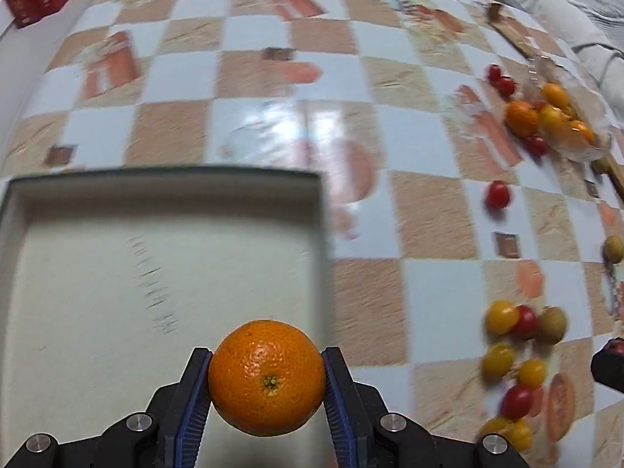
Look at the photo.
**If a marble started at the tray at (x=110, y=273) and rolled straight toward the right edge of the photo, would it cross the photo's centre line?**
yes

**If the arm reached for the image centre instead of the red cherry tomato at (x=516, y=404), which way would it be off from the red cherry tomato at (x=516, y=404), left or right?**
left

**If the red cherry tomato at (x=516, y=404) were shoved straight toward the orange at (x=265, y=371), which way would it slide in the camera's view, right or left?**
left

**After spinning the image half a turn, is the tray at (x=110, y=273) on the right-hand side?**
yes

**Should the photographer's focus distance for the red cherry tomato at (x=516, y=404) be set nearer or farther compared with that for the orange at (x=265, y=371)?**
farther

